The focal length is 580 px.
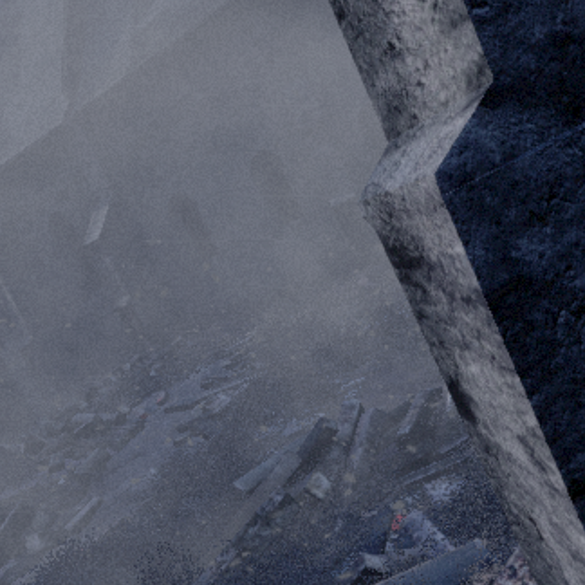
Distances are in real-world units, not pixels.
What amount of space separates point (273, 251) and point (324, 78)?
4.47 meters

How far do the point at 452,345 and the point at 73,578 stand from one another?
4.86 metres

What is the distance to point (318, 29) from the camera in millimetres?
14222

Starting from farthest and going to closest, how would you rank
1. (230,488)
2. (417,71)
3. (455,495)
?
(230,488)
(455,495)
(417,71)

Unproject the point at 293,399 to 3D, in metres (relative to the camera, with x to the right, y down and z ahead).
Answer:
(0.03, 1.40, 7.36)

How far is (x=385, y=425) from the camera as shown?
5261 millimetres

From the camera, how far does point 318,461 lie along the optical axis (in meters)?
4.94

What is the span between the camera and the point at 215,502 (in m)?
5.09

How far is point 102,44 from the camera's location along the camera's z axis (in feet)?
56.0

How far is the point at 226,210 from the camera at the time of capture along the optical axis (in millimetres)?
15757

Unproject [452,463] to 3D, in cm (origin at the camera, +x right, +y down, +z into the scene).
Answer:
(123, 131, 431)

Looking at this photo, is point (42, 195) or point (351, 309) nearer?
point (351, 309)

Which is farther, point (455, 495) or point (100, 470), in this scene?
point (100, 470)

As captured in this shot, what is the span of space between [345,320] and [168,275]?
26.6 feet

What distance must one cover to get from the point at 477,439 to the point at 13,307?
1853cm

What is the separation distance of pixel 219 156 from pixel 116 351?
7.17 m

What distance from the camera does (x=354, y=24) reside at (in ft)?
5.52

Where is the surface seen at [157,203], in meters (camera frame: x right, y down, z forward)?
(-3.74, -2.46, 16.56)

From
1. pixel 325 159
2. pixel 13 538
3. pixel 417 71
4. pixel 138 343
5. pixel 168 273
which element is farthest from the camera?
pixel 168 273

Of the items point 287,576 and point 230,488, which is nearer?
point 287,576

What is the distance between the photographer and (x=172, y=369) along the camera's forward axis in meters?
13.4

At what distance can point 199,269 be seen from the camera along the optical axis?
16.7 m

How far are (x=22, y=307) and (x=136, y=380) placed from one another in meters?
6.56
